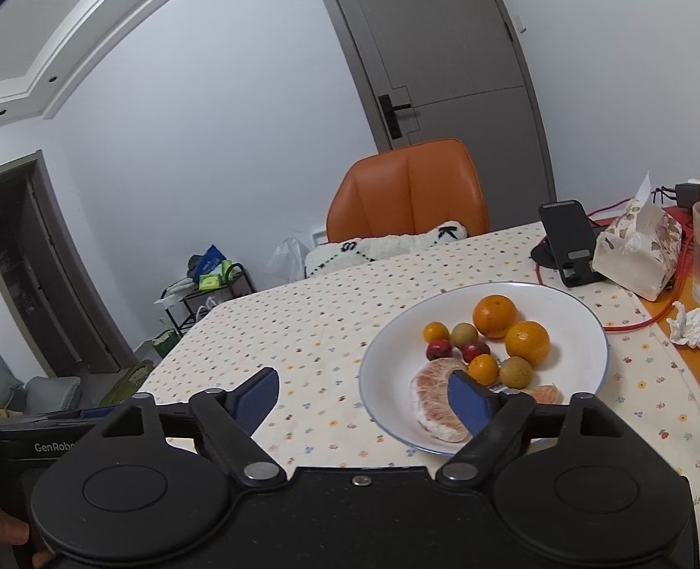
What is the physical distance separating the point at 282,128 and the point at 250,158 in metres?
0.256

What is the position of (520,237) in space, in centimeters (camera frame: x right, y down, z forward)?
(26.8, -7.6, 48.3)

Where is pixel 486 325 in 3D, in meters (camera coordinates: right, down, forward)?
(0.123, 0.037, 0.289)

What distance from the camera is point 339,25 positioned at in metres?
1.355

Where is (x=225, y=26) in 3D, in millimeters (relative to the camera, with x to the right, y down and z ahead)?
(-723, -1465, 1410)

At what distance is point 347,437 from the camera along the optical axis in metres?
0.263

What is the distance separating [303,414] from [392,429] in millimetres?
125

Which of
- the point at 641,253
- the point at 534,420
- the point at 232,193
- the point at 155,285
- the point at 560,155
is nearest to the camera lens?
the point at 534,420

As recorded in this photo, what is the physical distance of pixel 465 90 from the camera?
1.423 m

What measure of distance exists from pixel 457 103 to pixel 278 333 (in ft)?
4.999

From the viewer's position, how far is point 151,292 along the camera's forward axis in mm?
2319

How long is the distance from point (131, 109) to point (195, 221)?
94.8cm

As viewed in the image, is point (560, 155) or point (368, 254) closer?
point (368, 254)

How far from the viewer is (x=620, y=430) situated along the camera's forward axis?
5.8 cm

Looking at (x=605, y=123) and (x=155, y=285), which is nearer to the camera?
(x=605, y=123)

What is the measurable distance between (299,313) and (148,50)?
7.211ft

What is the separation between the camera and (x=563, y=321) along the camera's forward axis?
25.4 centimetres

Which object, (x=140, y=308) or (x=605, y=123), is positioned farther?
(x=140, y=308)

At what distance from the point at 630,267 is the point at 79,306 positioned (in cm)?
328.9

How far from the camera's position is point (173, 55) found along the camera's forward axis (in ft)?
4.925

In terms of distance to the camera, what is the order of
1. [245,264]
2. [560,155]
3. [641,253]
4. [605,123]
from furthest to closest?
[245,264] → [560,155] → [605,123] → [641,253]

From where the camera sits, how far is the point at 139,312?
244.0 centimetres

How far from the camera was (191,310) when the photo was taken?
2.199 meters
